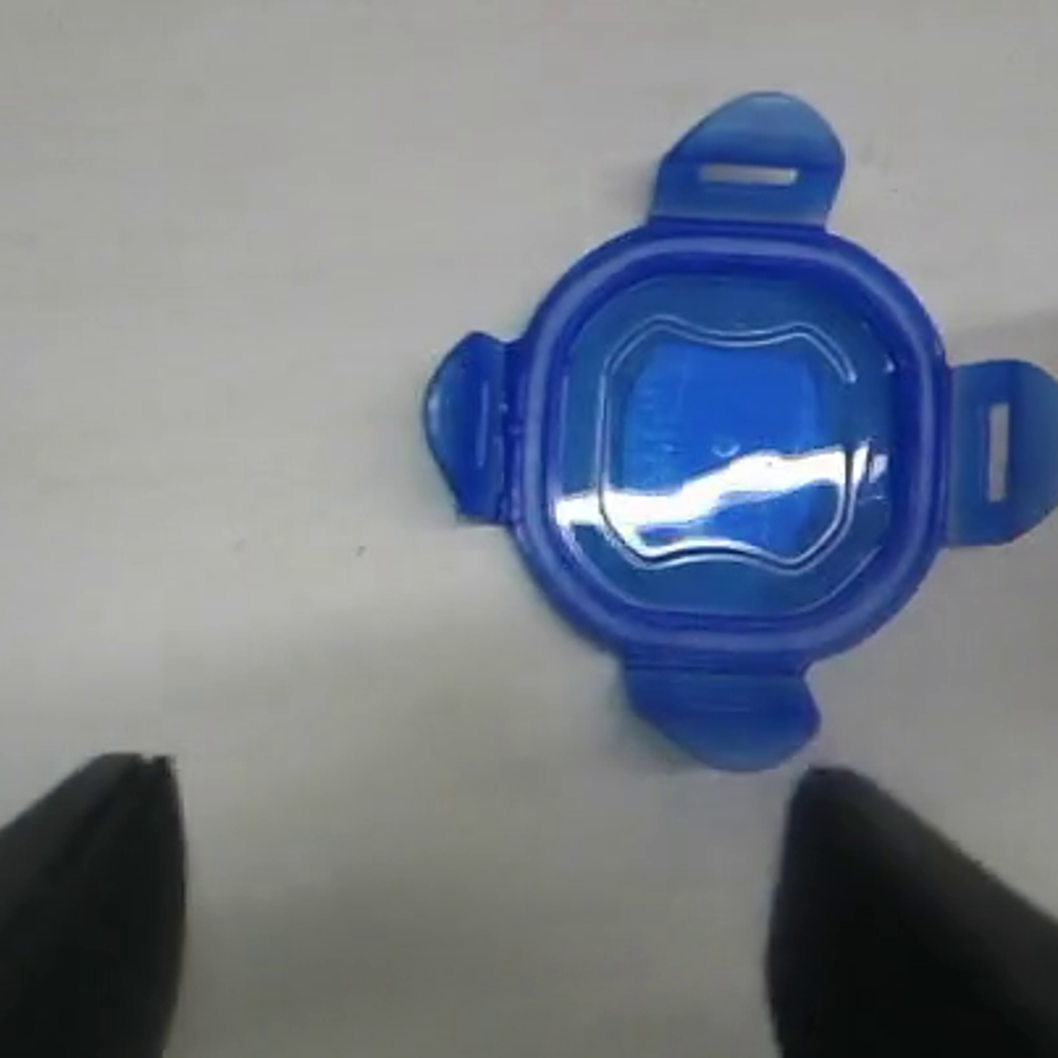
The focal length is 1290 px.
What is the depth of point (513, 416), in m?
0.236
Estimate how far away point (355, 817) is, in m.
0.234
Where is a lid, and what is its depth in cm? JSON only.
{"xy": [736, 476], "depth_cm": 23.9}
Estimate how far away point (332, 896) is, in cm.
23.3
